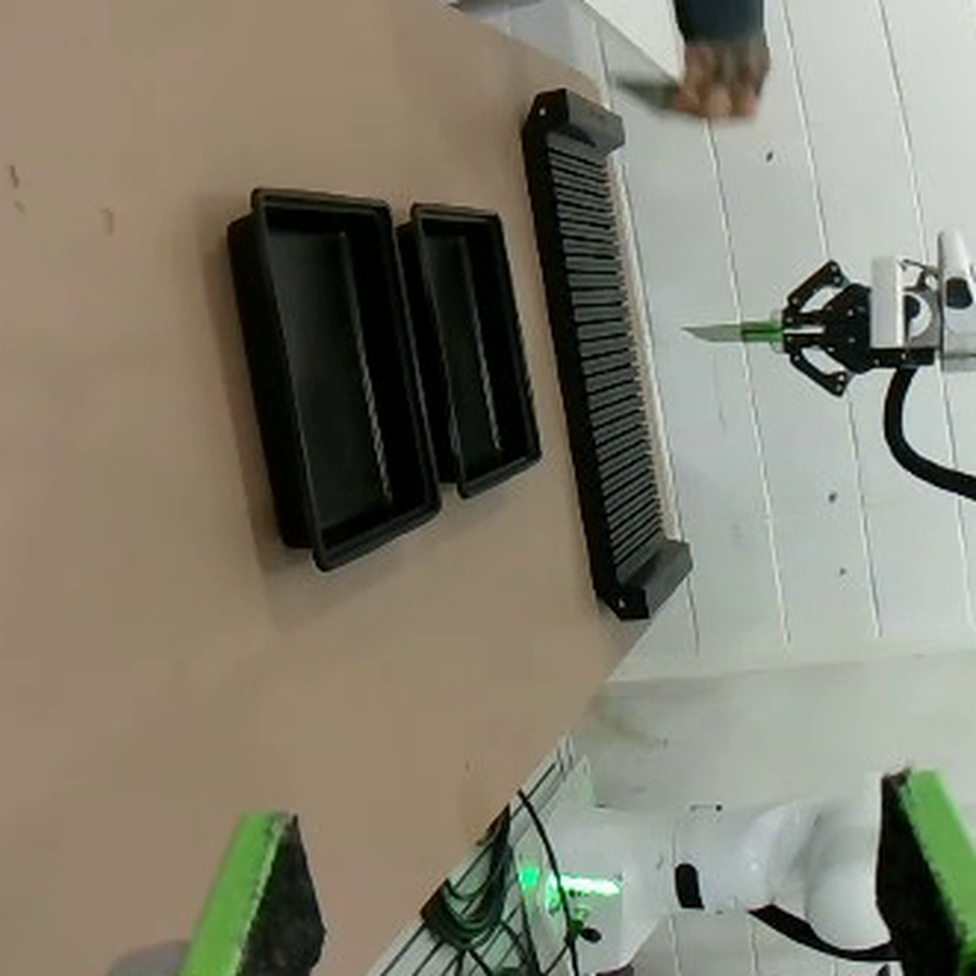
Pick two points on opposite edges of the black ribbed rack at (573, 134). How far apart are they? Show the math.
Actual size: about 47.6 cm
Edge pixels: (564, 93), (648, 617)
Size in pixels = sqrt((648 - 564)^2 + (617 - 93)^2) = 531 px
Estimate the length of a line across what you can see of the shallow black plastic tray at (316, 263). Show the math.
Actual size: about 18.9 cm
Edge pixels: (302, 194), (365, 548)
Size in pixels = sqrt((365 - 302)^2 + (548 - 194)^2) = 360 px
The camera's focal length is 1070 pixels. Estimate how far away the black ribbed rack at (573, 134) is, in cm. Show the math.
Depth = focal length * actual size / size in pixels = 1070 * 47.6 / 531 = 95.9 cm
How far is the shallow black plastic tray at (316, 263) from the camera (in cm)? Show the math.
Depth = focal length * actual size / size in pixels = 1070 * 18.9 / 360 = 56.2 cm
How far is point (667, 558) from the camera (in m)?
1.052
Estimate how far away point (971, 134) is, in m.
1.925
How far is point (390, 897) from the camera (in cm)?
57.3
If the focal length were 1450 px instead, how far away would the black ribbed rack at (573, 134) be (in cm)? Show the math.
Depth = focal length * actual size / size in pixels = 1450 * 47.6 / 531 = 130.0 cm
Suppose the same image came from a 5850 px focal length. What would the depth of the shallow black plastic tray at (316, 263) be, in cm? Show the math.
Depth = focal length * actual size / size in pixels = 5850 * 18.9 / 360 = 307.1 cm
